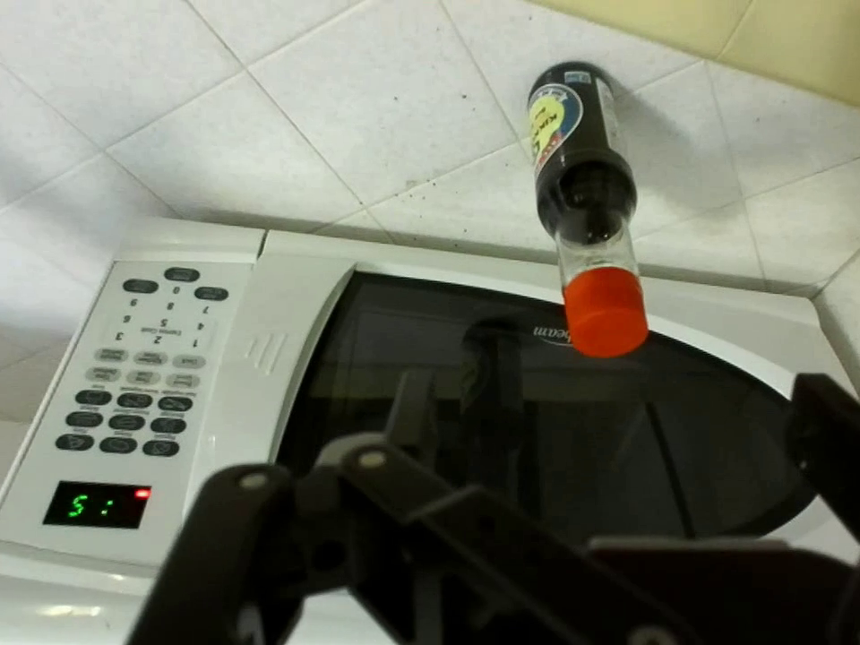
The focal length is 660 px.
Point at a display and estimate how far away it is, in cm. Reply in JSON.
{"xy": [88, 504], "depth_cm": 29.0}
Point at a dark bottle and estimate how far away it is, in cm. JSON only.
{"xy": [585, 184], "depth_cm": 29.4}
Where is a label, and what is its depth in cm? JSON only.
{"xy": [554, 104], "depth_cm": 33.1}
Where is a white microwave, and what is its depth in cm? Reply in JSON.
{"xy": [251, 339], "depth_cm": 33.0}
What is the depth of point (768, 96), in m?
0.370
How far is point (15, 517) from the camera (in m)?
0.281
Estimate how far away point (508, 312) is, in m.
0.414
